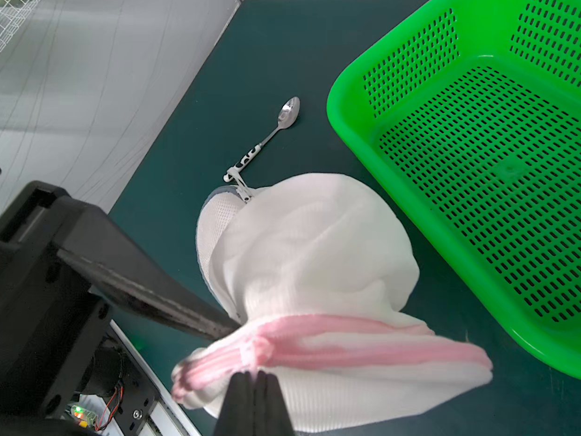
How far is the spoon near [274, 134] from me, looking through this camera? ~55.5 centimeters
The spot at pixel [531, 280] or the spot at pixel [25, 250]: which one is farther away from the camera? the spot at pixel [531, 280]
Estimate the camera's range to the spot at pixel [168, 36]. ~64.8 centimeters
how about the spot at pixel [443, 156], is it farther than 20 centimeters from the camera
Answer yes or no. yes
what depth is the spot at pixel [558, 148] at ~39.4 centimeters
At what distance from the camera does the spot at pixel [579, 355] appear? ~25.0 centimeters
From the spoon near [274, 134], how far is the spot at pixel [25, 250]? ~48.0 centimeters
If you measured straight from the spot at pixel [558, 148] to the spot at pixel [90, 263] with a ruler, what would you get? ~47.5 centimeters
